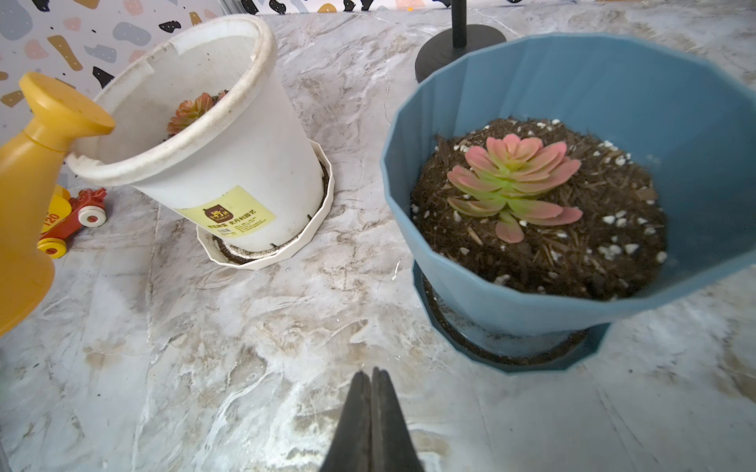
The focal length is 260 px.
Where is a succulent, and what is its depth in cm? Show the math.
Position in the image: (516, 171)
Edge pixels: (512, 134), (516, 242)
Span in pixels = sqrt((516 - 512)^2 + (242 - 134)^2) = 108 px
Physical span: about 6.0 cm
Distance from the camera = focal length * physical span / span in pixels = 260 * 6.0 / 108 = 14.4 cm
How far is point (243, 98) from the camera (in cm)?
16.2
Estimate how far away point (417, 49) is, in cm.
37.8
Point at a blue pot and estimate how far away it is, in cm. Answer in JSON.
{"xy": [644, 95], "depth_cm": 12.6}
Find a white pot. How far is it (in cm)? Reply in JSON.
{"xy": [237, 172], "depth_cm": 19.2}
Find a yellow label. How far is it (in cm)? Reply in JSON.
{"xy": [234, 215], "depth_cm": 21.9}
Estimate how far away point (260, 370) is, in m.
0.224
